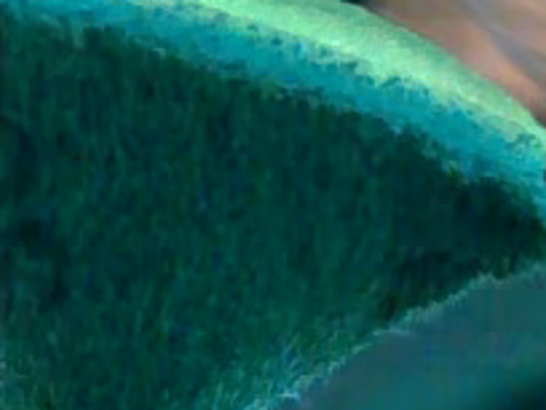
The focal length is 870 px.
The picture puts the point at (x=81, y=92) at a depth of 2.9 inches.
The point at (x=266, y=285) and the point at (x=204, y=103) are 0.7 inches apart.
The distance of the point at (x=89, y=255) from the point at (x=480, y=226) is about 1.3 inches.
